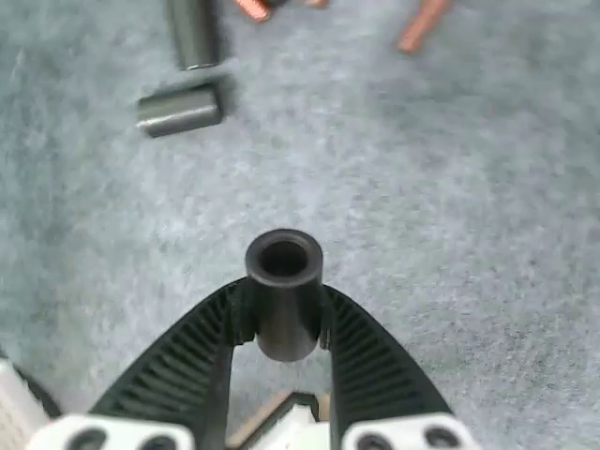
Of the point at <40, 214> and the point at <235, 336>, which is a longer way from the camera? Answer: point at <40, 214>
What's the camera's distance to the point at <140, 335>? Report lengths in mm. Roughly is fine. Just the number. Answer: 241
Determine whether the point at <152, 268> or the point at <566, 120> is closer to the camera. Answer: point at <566, 120>
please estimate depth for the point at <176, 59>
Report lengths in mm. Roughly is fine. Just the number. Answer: 190
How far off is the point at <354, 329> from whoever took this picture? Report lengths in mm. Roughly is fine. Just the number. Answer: 107
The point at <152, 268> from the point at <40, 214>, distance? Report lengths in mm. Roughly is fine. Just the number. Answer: 61
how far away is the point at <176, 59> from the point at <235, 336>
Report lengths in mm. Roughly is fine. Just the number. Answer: 136
